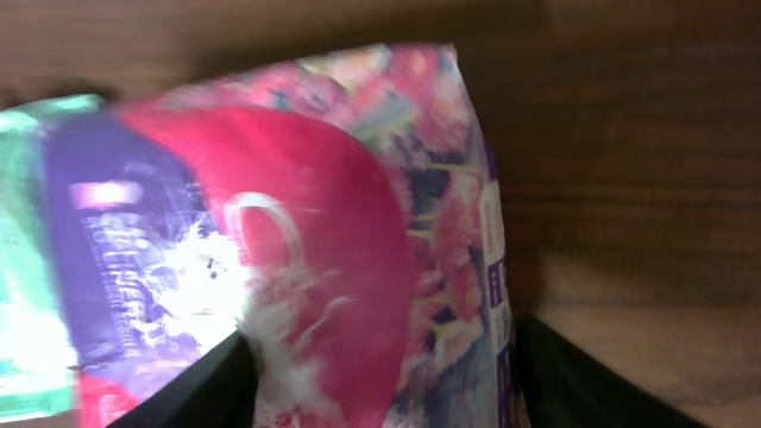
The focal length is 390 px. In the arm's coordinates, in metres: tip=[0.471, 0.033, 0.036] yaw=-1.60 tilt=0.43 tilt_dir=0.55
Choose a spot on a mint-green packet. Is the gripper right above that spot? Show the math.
Mint-green packet: pixel (38, 357)
Where the gripper would land: (376, 354)
Error right in the image: about -0.125 m
Error up in the image: about -0.020 m
Image right, in the arm's axes = (cos(yaw), sin(yaw)) = (cos(-1.60), sin(-1.60)) = (-0.029, -1.000)
Image up, in the arm's axes = (-sin(yaw), cos(yaw)) = (1.000, -0.029)
Move = error right * image right + error up * image up = -0.125 * (-0.029, -1.000) + (-0.020) * (1.000, -0.029) = (-0.016, 0.126) m
Goal = tip + move = (0.471, 0.033) + (-0.016, 0.126) = (0.455, 0.159) m
Distance to move = sqrt((-0.016)^2 + 0.126^2) = 0.127 m
Lined up (within 0.02 m)? 0.127 >= 0.02, so no
